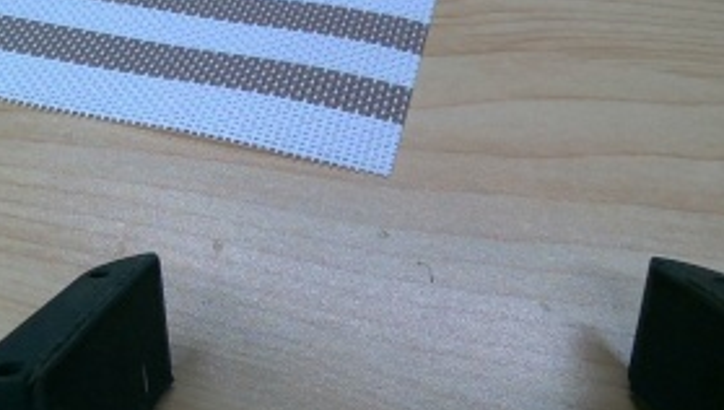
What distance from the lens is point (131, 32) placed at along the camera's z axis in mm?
144

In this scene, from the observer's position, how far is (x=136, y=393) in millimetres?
75

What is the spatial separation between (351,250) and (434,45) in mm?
61

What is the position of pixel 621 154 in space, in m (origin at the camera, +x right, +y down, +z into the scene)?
(0.058, -0.011, 0.127)

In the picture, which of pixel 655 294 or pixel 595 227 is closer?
pixel 655 294

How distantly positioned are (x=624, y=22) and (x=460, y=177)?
0.223 ft

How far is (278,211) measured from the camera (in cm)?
11.8

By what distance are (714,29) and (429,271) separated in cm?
10.4

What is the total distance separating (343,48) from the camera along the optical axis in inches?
5.61

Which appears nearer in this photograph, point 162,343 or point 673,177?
point 162,343

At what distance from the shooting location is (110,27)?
14.5 cm

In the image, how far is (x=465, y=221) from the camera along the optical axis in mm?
117

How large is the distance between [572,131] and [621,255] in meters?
0.032

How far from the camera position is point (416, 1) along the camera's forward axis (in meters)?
0.152

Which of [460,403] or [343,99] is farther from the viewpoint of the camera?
[343,99]

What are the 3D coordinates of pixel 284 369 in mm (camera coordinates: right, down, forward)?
(-14, 30, 100)

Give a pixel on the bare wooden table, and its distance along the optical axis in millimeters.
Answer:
[603, 102], 136 millimeters

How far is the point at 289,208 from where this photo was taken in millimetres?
118
